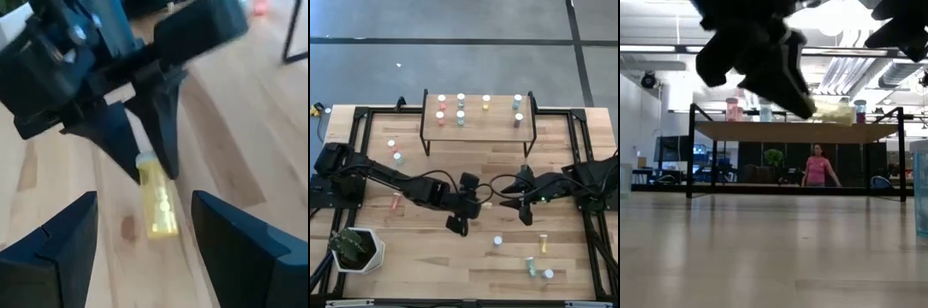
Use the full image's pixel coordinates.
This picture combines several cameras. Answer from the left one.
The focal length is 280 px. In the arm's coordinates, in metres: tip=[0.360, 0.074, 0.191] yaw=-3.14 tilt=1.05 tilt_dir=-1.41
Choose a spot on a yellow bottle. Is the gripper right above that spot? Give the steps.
Yellow bottle: pixel (159, 203)
Where the gripper would land: (189, 300)
Offset right in the picture: about -0.011 m
Offset up in the picture: about 0.061 m
Picture right, in the arm's axes = (cos(yaw), sin(yaw)) = (cos(-3.14), sin(-3.14)) = (-1.000, -0.002)
Picture up, in the arm's axes = (-sin(yaw), cos(yaw)) = (0.002, -1.000)
Move = offset right * picture right + offset up * picture up = -0.011 * (-1.000, -0.002) + 0.061 * (0.002, -1.000) = (0.011, -0.061) m
New position = tip + move = (0.360, 0.074) + (0.011, -0.061) = (0.371, 0.013) m
Length of the move = sqrt(0.011^2 + (-0.061)^2) = 0.062 m
Lined up (within 0.02 m)? 0.062 >= 0.02, so no
